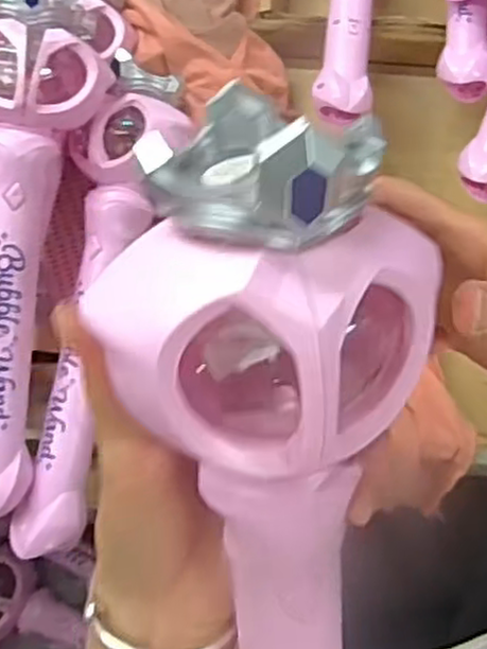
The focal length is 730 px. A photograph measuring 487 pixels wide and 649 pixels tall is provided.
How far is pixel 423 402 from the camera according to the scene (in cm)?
57.3

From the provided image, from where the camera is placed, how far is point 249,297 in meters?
0.193

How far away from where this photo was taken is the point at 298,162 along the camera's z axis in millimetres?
175

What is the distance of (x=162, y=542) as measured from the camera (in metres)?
0.280

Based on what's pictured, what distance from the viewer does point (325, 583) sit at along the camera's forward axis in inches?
10.63

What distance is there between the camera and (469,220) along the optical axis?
261 millimetres

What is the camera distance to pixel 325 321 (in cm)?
19.4

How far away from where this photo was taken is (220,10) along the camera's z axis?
63.3cm
